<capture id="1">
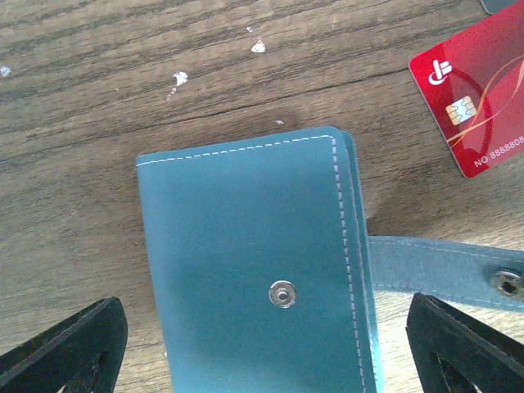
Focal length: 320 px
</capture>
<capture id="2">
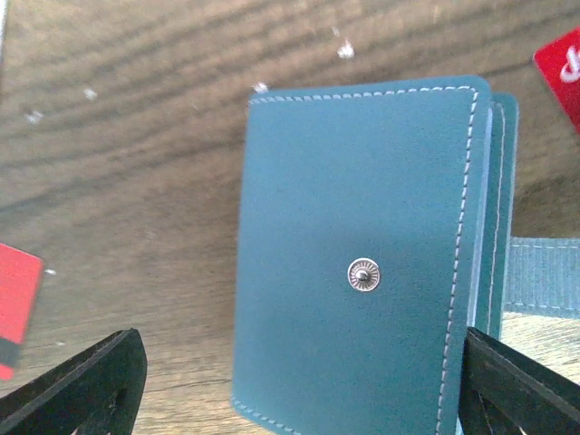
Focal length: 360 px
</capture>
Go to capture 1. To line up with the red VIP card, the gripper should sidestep right.
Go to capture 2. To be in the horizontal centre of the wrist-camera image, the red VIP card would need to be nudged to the right.
